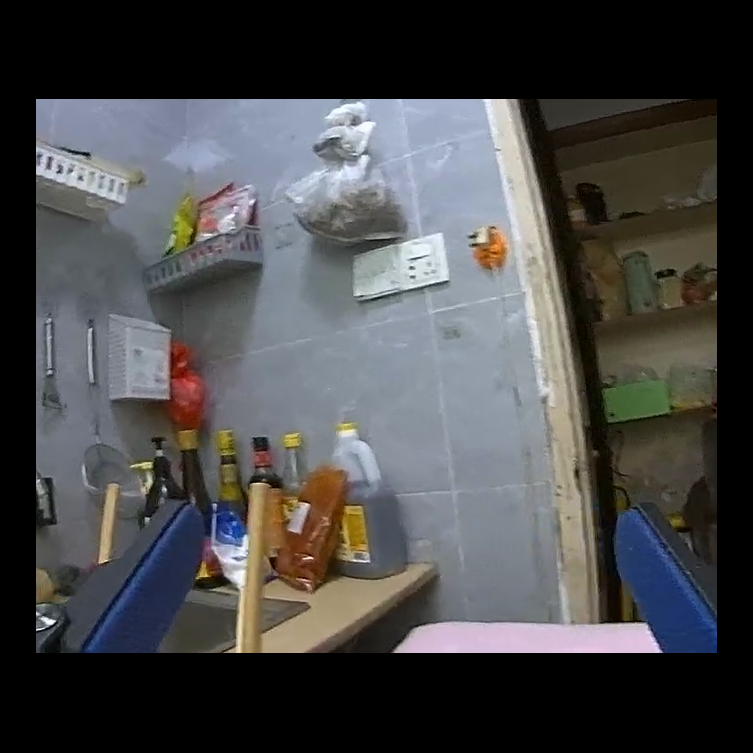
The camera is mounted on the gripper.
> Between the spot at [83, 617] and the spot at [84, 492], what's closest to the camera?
The spot at [83, 617].
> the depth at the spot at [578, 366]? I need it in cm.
About 87.7 cm.
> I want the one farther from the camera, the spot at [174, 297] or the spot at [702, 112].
The spot at [702, 112].
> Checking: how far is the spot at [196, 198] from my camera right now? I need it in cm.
About 116.5 cm.
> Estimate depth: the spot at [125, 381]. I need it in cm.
About 91.9 cm.
